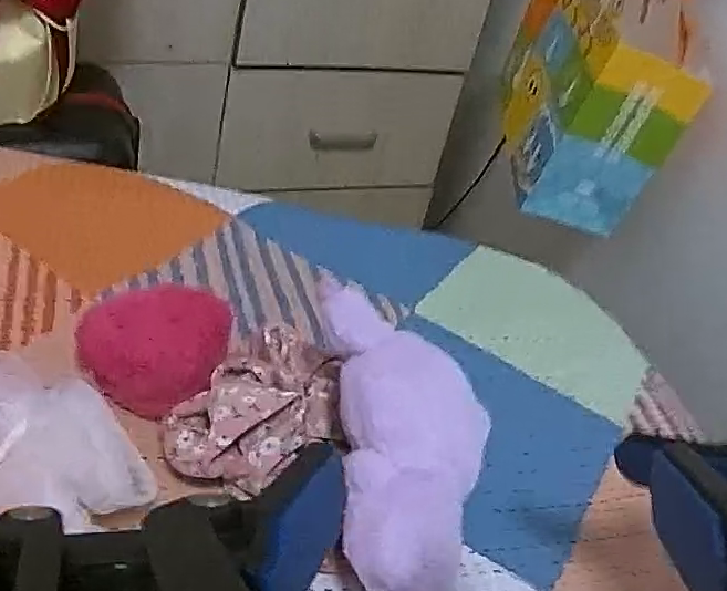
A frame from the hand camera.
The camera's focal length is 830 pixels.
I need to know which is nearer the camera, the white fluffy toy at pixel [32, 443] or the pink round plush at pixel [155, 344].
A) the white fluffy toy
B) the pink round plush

A

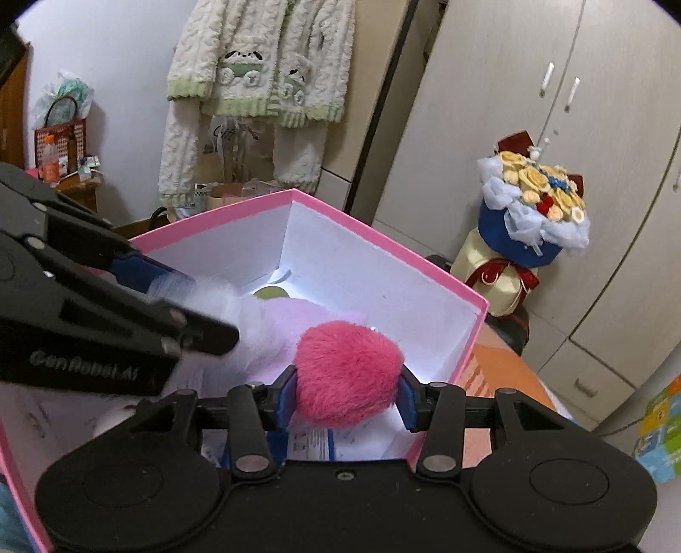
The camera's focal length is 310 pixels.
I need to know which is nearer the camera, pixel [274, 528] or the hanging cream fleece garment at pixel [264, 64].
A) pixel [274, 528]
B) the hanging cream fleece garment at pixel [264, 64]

A

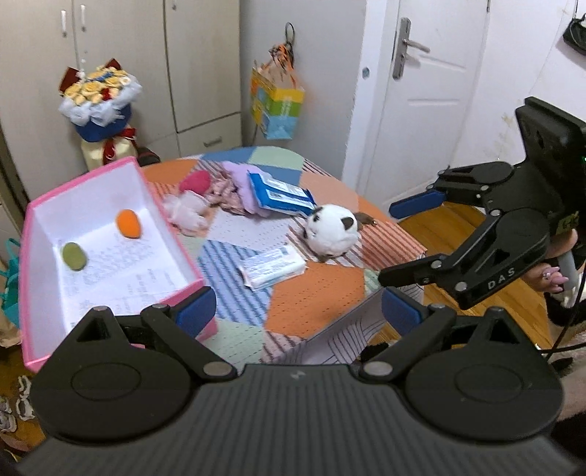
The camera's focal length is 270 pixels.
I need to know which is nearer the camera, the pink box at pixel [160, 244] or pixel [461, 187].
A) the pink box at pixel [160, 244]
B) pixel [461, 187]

B

